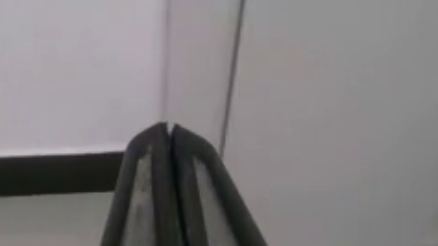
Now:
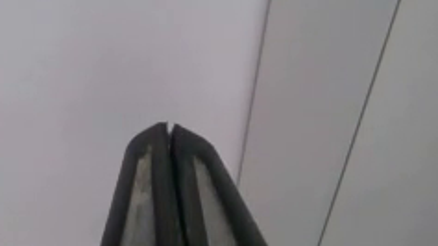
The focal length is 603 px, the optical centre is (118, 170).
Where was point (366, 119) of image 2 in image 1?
out of view
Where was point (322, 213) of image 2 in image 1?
out of view
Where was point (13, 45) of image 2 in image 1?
out of view
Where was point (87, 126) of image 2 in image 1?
out of view
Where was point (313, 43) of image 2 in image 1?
out of view
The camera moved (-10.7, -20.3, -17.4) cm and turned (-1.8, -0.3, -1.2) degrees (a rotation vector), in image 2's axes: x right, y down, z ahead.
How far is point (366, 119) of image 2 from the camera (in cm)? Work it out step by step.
Same point in image 1: out of view, so can't triangulate
Depth ~ 47.0 cm
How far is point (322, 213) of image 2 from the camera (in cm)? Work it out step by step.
Same point in image 1: out of view, so can't triangulate
Depth ~ 55.5 cm
